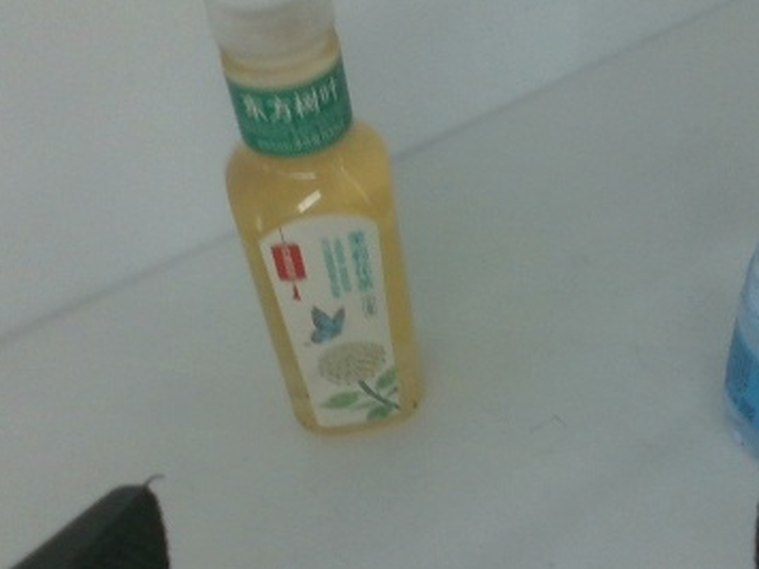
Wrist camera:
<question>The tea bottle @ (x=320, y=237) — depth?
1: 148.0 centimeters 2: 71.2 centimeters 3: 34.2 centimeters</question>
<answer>3</answer>
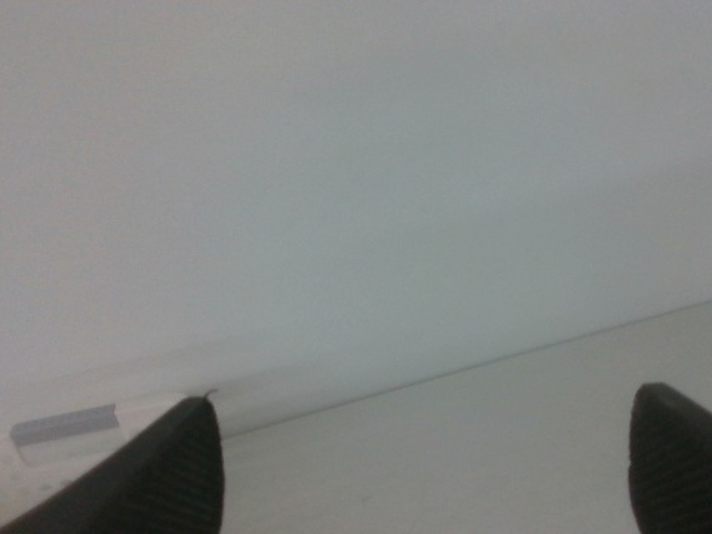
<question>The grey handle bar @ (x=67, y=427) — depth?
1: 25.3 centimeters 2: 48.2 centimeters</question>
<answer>2</answer>
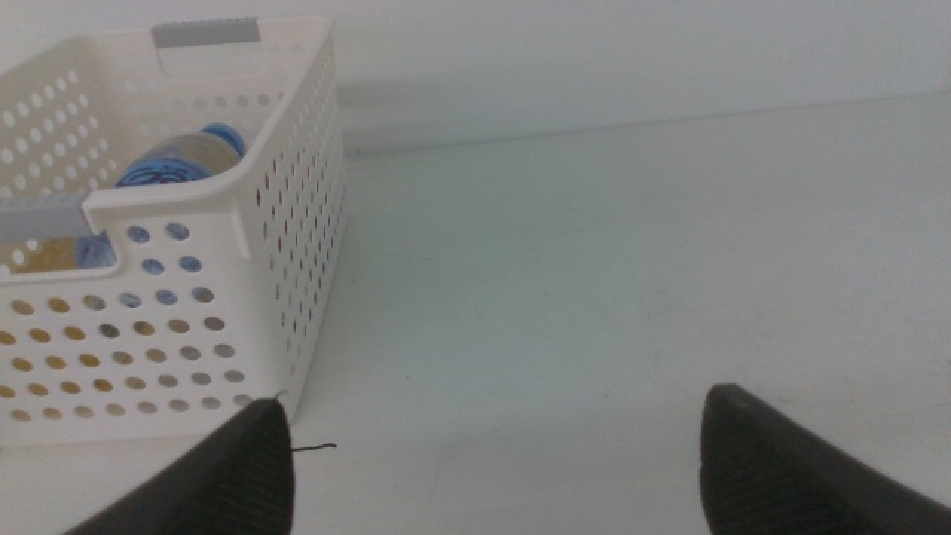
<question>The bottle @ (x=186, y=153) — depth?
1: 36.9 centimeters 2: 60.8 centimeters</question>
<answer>1</answer>
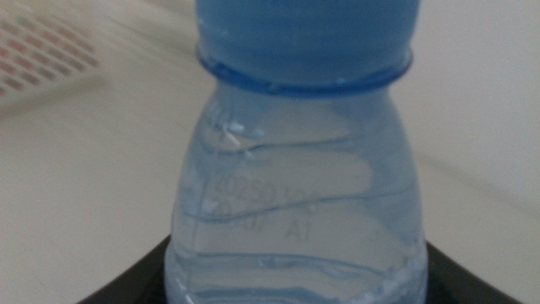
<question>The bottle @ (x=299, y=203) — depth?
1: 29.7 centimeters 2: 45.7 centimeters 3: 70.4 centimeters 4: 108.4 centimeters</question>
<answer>1</answer>
